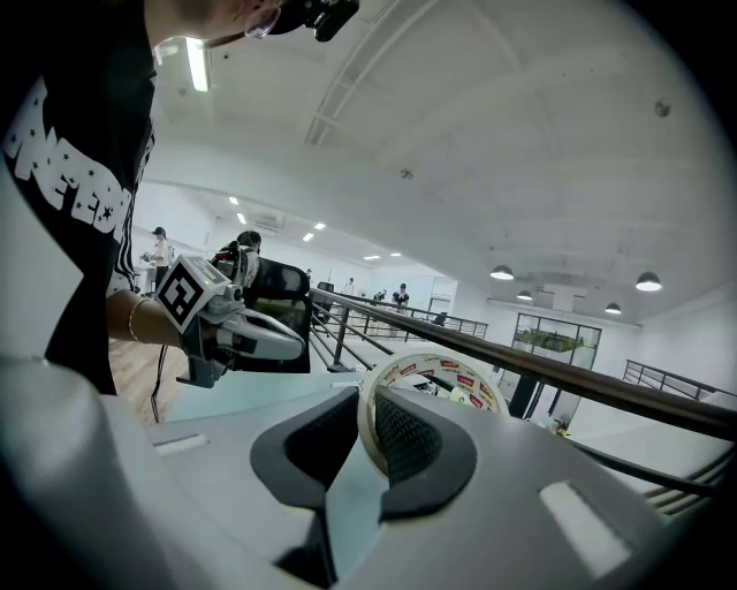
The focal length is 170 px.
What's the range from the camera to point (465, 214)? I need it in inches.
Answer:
138.1 in
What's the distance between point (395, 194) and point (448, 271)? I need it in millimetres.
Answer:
2506 mm
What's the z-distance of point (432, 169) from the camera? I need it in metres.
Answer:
2.584 m
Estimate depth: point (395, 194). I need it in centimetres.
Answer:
314.5 cm
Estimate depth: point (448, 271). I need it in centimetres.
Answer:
447.9 cm
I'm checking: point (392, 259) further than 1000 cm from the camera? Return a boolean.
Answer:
false
